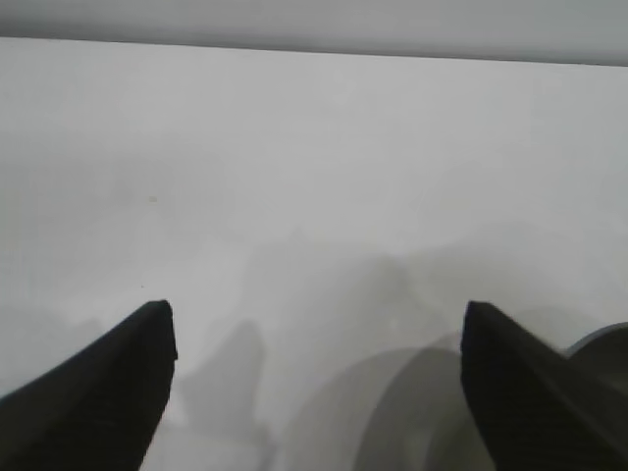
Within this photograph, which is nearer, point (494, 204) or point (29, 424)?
point (29, 424)

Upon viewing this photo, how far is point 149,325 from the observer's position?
4.05 inches

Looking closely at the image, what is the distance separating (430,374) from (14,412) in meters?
0.253

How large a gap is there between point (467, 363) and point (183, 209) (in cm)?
19.0

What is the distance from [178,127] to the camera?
0.916ft

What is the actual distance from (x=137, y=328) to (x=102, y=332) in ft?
0.463

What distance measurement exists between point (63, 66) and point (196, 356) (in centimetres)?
16.6

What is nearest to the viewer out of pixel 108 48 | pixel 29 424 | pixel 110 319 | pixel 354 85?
pixel 29 424

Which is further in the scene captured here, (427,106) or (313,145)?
(427,106)

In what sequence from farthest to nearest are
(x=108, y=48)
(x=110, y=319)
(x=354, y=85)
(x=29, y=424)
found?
(x=354, y=85)
(x=108, y=48)
(x=110, y=319)
(x=29, y=424)

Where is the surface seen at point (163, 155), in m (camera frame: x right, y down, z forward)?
(-0.085, -0.036, 0.269)

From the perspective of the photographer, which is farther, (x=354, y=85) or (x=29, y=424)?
(x=354, y=85)

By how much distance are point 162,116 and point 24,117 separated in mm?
65

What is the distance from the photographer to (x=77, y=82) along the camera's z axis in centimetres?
26.4

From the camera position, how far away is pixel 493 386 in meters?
0.095

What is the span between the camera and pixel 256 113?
30.5cm

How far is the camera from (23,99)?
0.248 metres

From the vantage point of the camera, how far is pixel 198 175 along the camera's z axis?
0.274m

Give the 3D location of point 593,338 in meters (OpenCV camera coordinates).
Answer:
(0.125, 0.054, 0.236)

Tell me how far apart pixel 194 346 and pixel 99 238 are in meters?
0.068

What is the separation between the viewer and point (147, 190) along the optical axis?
25.8 centimetres

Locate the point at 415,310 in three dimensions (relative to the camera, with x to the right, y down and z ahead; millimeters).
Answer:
(56, 53, 306)

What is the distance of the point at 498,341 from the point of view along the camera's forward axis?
99 mm
